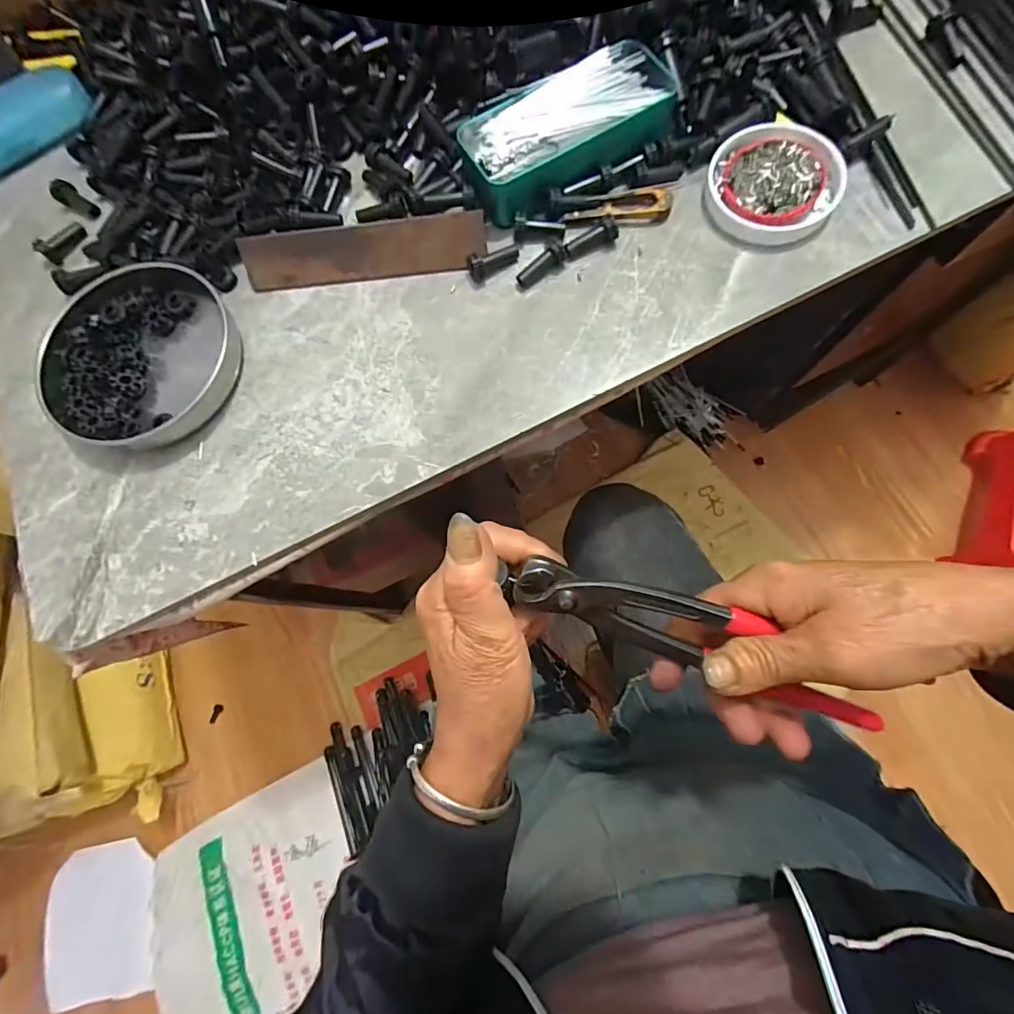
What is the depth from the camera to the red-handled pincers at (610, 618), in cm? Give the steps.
Opposite edges: (502, 581), (879, 716)
Physical span parallel to the image plane ≈ 19.7 cm
Span in the image = √((879 - 502)² + (716 - 581)²) = 400 px
Focal length ≈ 490 px
Distance = focal length × physical span / span in the image = 490 × 19.7 / 400 = 24.1 cm
